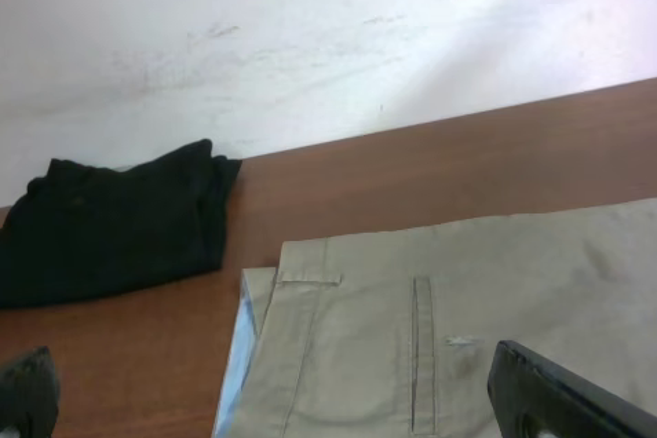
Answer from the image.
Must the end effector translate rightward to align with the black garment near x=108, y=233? No.
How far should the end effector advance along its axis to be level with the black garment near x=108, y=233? 13.9 inches.
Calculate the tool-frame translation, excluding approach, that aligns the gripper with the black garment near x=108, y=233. Left by 7.2 inches, down by 6.4 inches.
